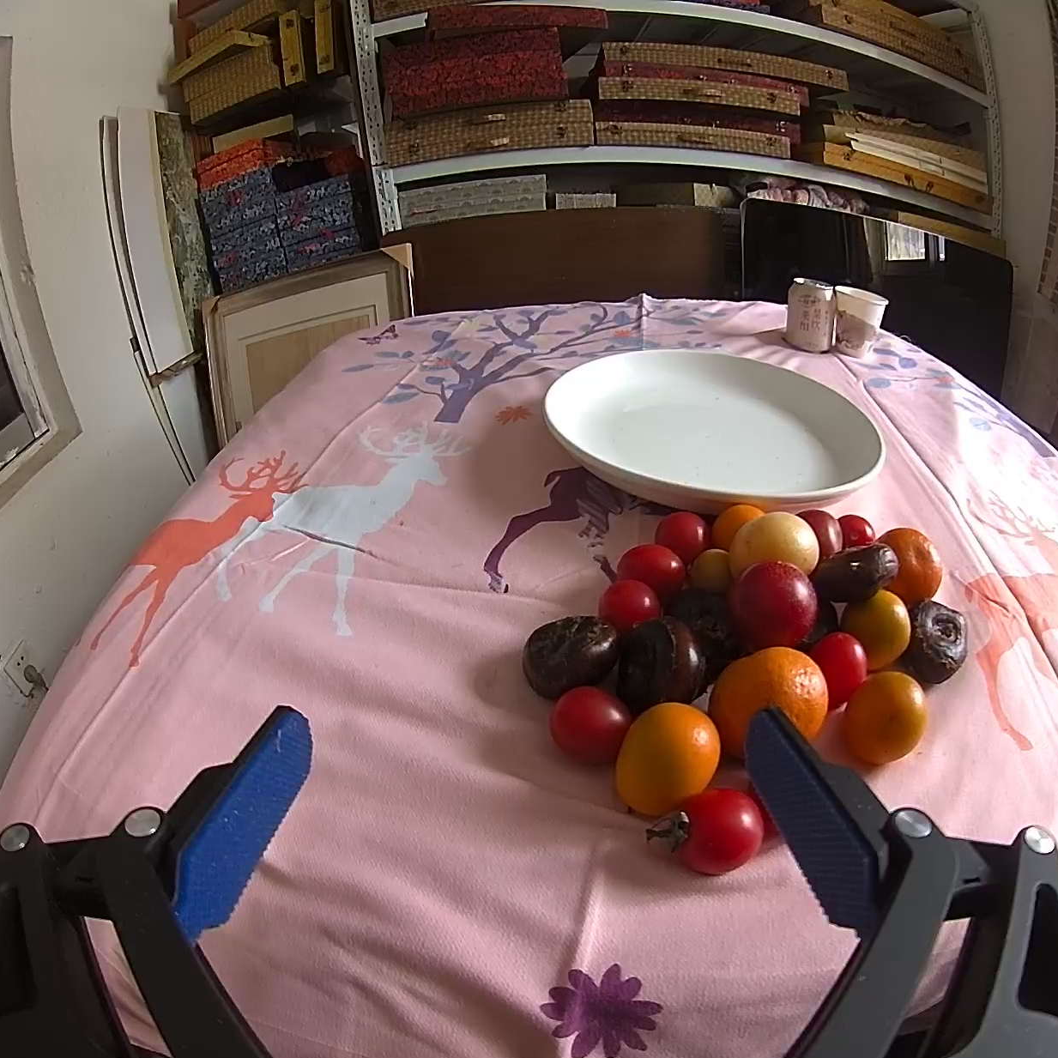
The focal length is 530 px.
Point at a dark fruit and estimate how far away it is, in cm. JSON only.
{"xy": [569, 652], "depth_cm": 20.8}
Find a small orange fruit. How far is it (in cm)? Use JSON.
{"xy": [884, 718], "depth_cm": 16.0}
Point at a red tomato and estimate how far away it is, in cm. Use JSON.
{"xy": [588, 722], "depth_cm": 18.5}
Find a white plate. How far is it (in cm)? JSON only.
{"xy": [679, 427], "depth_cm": 39.4}
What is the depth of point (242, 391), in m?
1.315
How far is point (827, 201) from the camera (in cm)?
106.0
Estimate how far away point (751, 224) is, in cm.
102.0
